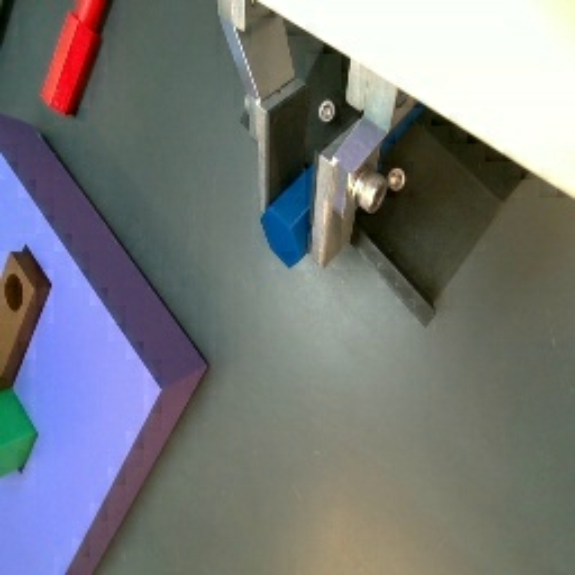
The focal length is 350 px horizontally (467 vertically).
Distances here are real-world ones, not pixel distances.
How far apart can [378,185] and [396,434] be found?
140 millimetres

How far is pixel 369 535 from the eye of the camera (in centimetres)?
21.9

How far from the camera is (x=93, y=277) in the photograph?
229 millimetres

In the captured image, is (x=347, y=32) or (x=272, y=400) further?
(x=272, y=400)

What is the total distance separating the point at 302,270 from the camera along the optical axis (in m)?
0.227

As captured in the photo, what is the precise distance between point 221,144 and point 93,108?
0.406 feet

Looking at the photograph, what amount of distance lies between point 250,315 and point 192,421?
7.9 centimetres

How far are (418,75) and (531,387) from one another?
17.1 cm

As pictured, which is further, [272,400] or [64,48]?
[64,48]

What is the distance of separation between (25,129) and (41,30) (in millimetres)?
69

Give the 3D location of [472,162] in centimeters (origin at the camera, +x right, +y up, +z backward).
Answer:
(9.9, 4.9, -18.0)

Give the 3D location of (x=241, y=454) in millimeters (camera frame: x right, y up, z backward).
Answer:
(-28, -88, -250)

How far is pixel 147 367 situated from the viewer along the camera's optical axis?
21.0 cm

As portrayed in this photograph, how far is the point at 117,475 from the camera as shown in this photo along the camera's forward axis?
0.224m

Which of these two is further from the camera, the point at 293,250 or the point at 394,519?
the point at 394,519

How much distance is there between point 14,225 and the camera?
0.246 metres

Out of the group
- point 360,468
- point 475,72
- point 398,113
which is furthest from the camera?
point 360,468

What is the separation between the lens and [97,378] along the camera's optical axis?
0.224 m

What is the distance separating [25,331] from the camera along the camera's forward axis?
0.239m

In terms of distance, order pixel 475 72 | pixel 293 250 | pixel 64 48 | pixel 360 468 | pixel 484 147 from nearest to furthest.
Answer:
1. pixel 475 72
2. pixel 293 250
3. pixel 484 147
4. pixel 360 468
5. pixel 64 48

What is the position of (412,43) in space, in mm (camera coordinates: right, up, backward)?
(25, 36, -67)

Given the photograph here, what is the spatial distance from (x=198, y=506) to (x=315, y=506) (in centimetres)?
9.3

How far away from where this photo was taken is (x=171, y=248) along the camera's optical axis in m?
0.263
